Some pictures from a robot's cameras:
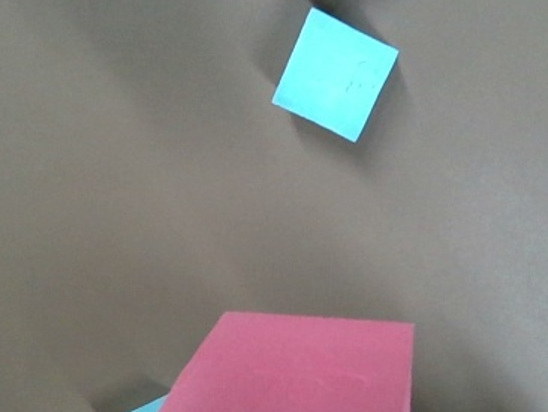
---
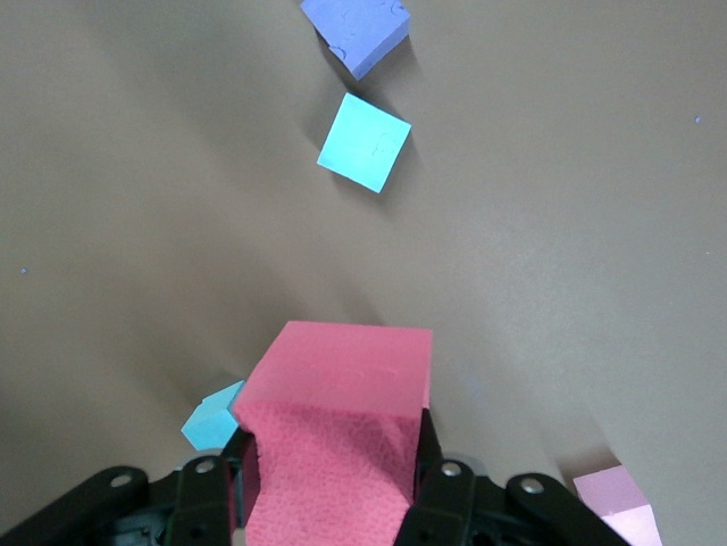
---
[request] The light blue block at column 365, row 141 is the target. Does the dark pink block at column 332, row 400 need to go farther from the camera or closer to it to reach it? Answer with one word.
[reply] farther
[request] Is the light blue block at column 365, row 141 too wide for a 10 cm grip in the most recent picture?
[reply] no
